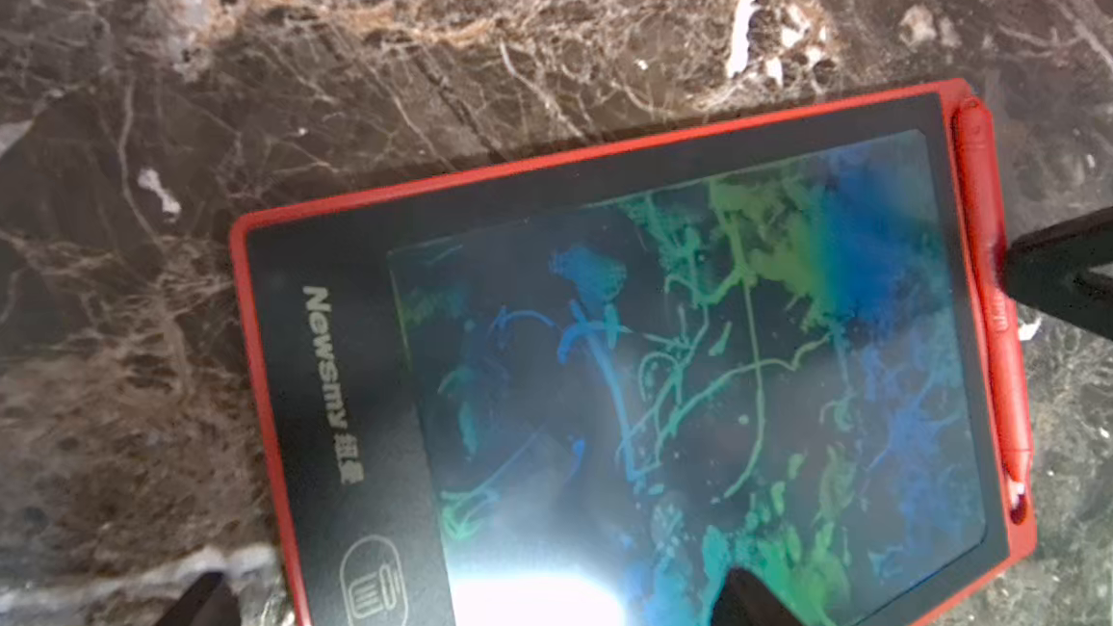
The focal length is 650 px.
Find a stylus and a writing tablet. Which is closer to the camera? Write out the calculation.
Stylus: at (983, 200), depth ≈ 19.7 cm
Writing tablet: at (643, 365), depth ≈ 15.1 cm
Compare the depths: 15.1 < 19.7
Closer to the camera: writing tablet
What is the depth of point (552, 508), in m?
0.141
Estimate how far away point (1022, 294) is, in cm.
18.9
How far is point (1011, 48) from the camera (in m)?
0.217
